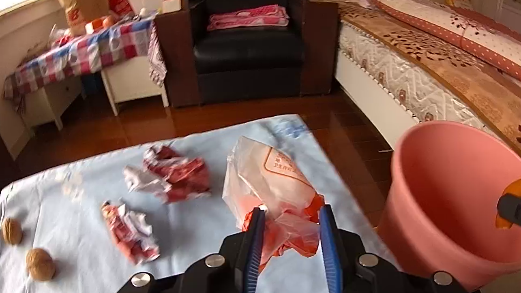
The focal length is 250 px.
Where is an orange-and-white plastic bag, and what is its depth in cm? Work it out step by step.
Position in the image: (262, 178)
Endpoints: (235, 217), (307, 180)
Apparent size = sqrt((307 - 235)**2 + (217 - 180)**2) = 81 px
Physical size ~ 4.5 cm
Distance from the camera = focal length * physical size / apparent size = 250 * 4.5 / 81 = 13.9 cm
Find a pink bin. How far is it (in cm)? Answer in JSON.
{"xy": [451, 172], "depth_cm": 33.0}
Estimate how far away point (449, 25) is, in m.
0.741
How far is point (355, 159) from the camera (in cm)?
102.5
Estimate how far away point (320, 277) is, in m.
0.182
